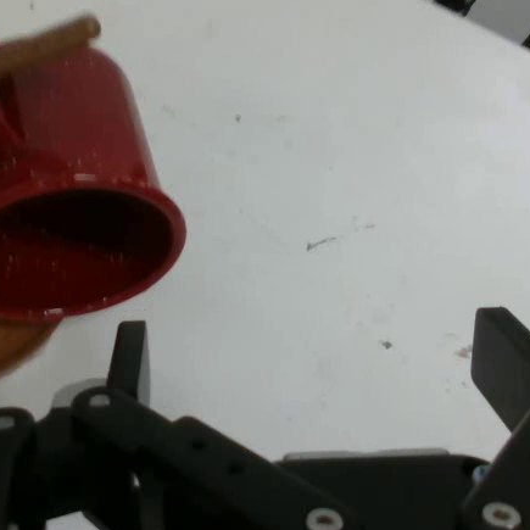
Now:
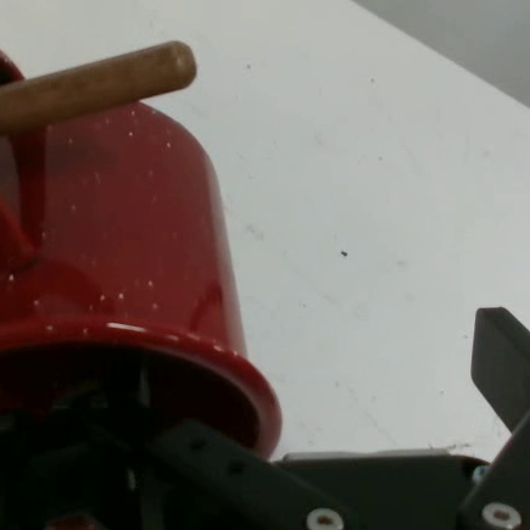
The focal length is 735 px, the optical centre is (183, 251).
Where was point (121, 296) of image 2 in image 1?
[79, 162]
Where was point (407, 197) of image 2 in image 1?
[282, 68]
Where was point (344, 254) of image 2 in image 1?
[237, 116]
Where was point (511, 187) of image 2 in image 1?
[363, 48]
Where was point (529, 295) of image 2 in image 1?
[375, 132]
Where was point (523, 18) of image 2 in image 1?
out of view
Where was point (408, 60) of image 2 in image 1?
out of view
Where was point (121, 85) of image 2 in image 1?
[59, 44]
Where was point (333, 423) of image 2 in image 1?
[235, 239]
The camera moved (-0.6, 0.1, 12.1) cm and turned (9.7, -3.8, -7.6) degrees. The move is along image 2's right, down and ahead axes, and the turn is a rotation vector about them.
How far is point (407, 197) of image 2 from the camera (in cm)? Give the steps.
Match in image 1: (282, 68)
Lens distortion: small
Corrected for the turn = (282, 68) rotated by (-9.7, 3.8, 7.6) degrees = (344, 212)
Shift in x = 344 − 407 = -63 px
Pixels from centre = 344 − 183 = 161 px
Depth = (focal length × move right − pixels from centre × move ahead) ÷ shift = (735 × (-0.6) − 161 × 12.1) ÷ (-63) = (-441 − 1948.1) ÷ (-63) = -2389.1 ÷ (-63) = 37.9 cm
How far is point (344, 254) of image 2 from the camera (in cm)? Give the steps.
Match in image 1: (237, 116)
Lens distortion: small
Corrected for the turn = (237, 116) rotated by (-9.7, 3.8, 7.6) degrees = (294, 253)
Shift in x = 294 − 344 = -50 px
Pixels from centre = 294 − 183 = 111 px
Depth = (focal length × move right − pixels from centre × move ahead) ÷ shift = (735 × (-0.6) − 111 × 12.1) ÷ (-50) = (-441 − 1343.1) ÷ (-50) = -1784.1 ÷ (-50) = 35.7 cm
